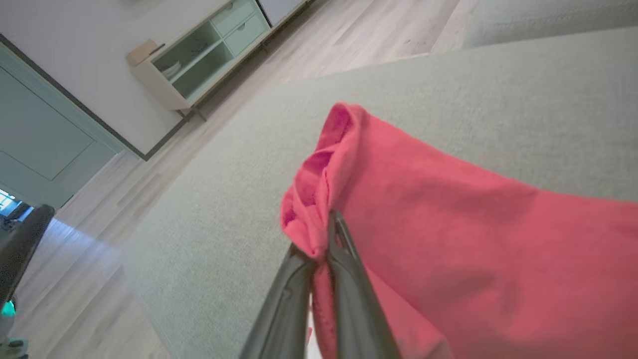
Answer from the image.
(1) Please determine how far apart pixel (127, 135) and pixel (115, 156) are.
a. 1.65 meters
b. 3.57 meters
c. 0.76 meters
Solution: c. 0.76 meters
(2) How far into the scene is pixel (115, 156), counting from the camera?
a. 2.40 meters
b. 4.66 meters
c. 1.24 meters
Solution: a. 2.40 meters
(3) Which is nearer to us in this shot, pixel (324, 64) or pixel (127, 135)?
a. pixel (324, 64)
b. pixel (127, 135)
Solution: a. pixel (324, 64)
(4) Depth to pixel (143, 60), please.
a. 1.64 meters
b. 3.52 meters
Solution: a. 1.64 meters
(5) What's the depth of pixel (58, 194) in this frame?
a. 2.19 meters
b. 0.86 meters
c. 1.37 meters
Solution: a. 2.19 meters
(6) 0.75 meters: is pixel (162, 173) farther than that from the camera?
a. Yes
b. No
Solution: a. Yes
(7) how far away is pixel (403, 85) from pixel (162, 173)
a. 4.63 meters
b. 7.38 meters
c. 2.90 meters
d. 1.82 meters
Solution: d. 1.82 meters
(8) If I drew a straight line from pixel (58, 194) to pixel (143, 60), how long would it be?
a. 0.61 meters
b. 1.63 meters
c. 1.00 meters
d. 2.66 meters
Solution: b. 1.63 meters
